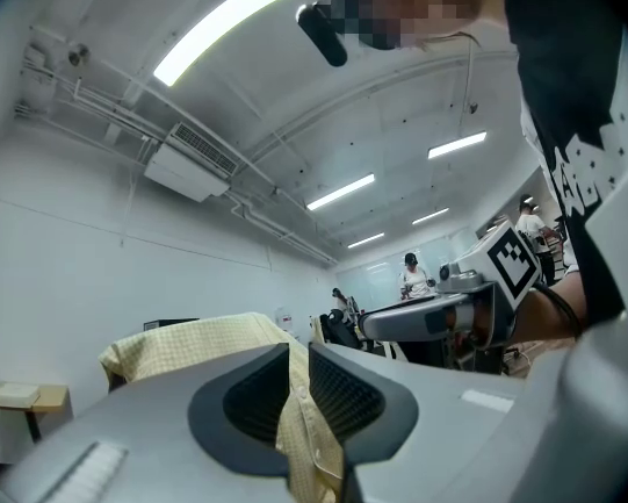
The distance from the shirt seen at column 193, row 344 to the surface at column 253, row 189 is three hundred thirty-two centimetres.
The depth of the surface at column 158, row 218 is one hundred sixty-nine centimetres.
The range from the camera to the surface at column 261, row 208 is three hundred sixty-three centimetres.
